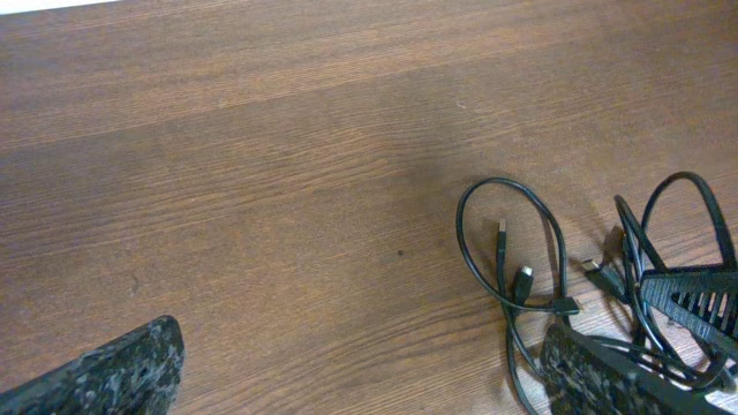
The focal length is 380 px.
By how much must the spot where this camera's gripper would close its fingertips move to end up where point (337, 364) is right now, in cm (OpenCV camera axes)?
(-2.5, 9.3, 20.6)

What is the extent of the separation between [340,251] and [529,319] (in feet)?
0.587

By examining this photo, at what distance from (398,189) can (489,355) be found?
166 millimetres

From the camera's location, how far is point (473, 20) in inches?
17.03

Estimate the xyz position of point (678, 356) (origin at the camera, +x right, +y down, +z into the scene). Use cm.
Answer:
(28.0, 13.5, 33.6)

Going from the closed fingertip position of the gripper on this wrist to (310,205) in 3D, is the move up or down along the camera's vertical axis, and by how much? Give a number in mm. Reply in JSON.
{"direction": "up", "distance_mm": 36}

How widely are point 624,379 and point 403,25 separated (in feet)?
1.378

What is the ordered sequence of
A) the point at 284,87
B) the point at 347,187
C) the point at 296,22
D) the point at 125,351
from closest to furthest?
the point at 125,351 → the point at 347,187 → the point at 284,87 → the point at 296,22

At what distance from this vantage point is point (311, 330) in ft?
1.007

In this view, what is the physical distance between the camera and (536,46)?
17.03 inches

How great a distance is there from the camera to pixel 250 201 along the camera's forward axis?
0.334 metres

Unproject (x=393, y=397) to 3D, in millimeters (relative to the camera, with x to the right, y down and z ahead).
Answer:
(19, 152, 299)

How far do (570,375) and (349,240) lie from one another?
258mm

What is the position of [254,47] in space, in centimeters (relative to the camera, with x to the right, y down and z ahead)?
(-11.9, -16.5, 38.4)

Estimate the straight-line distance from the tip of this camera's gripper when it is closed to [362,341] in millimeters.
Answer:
227

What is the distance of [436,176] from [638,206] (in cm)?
21.5

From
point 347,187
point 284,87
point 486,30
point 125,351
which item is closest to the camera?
point 125,351

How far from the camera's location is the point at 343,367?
11.85 inches

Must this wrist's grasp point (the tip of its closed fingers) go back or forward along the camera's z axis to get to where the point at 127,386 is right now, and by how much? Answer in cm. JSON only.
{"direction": "back", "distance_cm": 2.3}

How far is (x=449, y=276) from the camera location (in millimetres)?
336

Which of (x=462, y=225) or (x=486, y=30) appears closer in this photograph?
(x=462, y=225)

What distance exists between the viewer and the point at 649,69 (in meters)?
0.444

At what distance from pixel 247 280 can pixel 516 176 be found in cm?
27.3

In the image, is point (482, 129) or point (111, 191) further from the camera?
point (482, 129)

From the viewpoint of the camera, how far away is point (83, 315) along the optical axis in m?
0.289

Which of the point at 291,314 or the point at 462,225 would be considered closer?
the point at 291,314

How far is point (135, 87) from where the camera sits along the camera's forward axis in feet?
1.161
